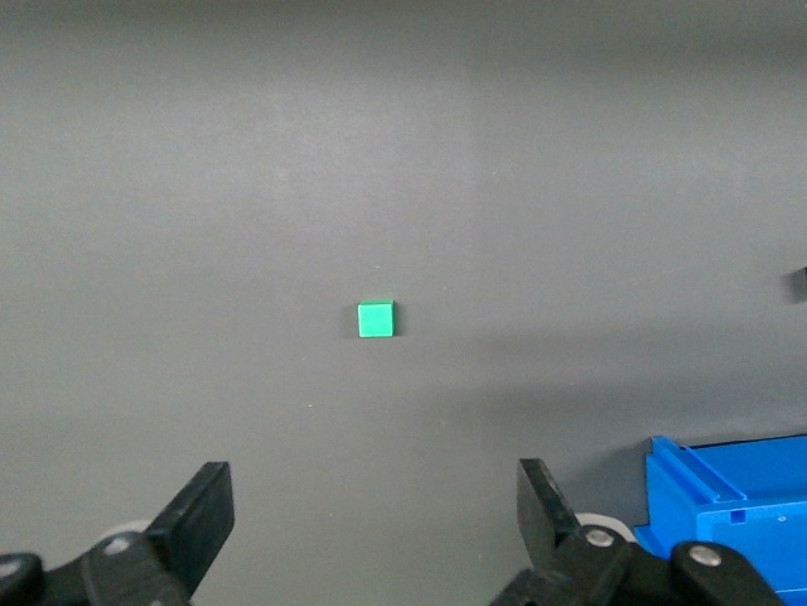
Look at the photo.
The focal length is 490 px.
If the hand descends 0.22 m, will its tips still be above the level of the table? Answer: Yes.
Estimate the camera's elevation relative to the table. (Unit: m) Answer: 0.555
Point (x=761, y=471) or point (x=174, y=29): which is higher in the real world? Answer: point (x=761, y=471)
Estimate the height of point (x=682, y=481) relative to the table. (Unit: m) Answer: 0.082
